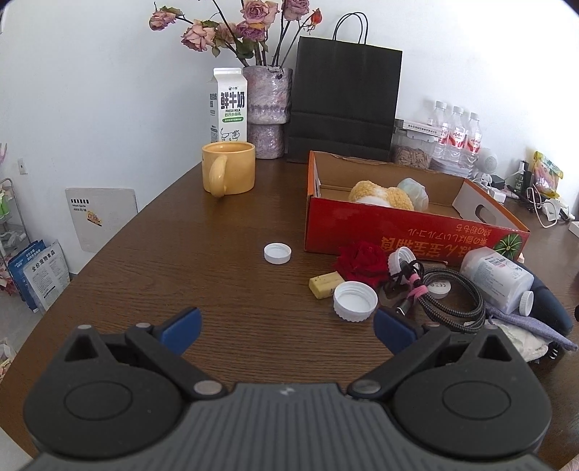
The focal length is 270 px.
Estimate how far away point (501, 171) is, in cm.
68.5
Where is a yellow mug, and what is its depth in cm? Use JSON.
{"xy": [228, 164], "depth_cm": 41.6}
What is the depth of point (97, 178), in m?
0.836
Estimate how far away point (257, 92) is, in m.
0.560
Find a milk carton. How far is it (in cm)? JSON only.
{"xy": [228, 95], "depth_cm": 52.6}
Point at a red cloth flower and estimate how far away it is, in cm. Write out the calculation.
Position in the image: (362, 260)
Edges: (339, 256), (388, 270)
Size in the image = sqrt((388 - 339)^2 + (270 - 256)^2) = 51 px
Real size: about 5.2 cm
Distance from the camera = focal length * real size / size in the image = 270 * 5.2 / 51 = 27.5 cm
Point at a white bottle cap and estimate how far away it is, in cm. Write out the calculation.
Position in the image: (278, 254)
Edges: (264, 253), (290, 253)
Size in the image = 290 - 264 = 26 px
Real size: about 2.9 cm
Distance from the camera = focal length * real size / size in the image = 270 * 2.9 / 26 = 30.1 cm
